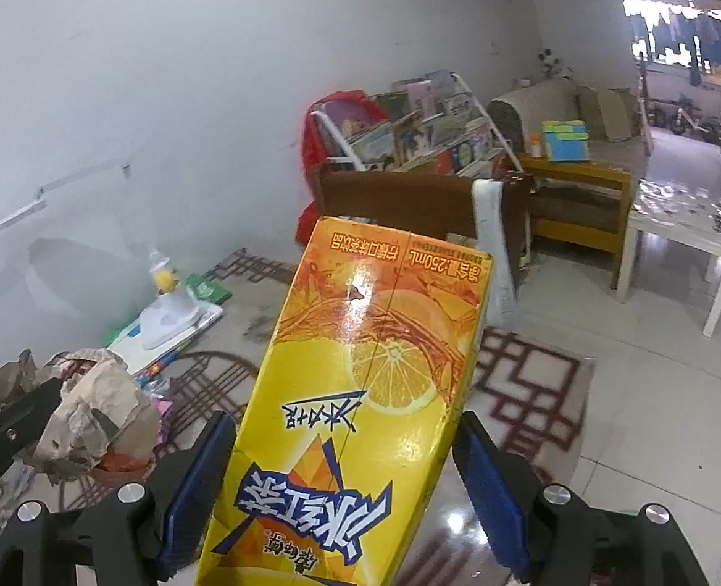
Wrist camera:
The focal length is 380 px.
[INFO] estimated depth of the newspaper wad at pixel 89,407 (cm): 11.6
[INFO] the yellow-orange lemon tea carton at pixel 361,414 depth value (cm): 9.7
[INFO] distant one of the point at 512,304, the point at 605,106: point at 605,106
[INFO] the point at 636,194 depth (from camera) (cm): 142.0
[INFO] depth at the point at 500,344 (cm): 49.2
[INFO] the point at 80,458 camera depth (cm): 11.1
